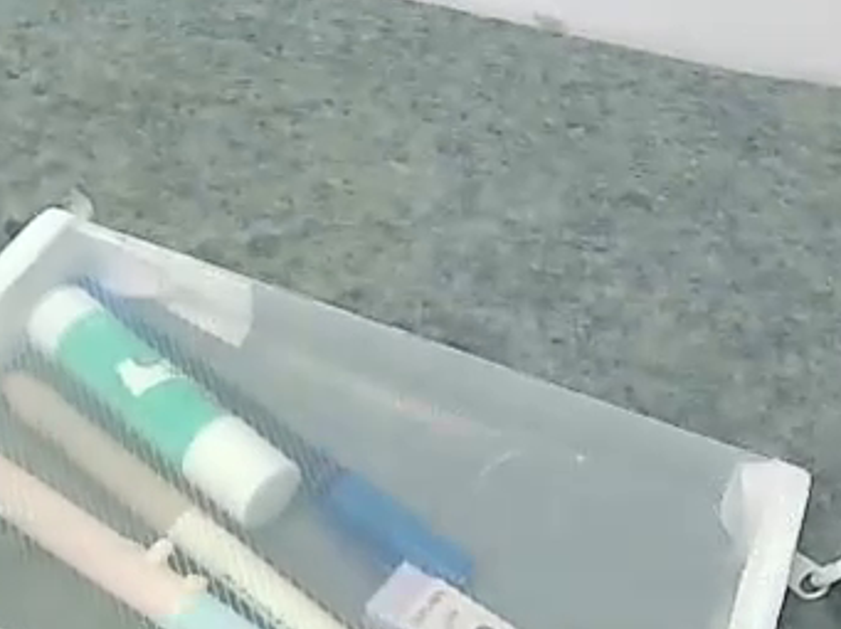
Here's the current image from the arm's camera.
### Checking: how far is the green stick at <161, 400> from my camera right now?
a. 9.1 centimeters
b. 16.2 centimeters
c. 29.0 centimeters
c

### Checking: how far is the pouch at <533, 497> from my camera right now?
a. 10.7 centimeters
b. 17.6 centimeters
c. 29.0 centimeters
c

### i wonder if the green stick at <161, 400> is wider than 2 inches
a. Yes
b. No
b

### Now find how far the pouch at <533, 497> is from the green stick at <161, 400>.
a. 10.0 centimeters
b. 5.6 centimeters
a

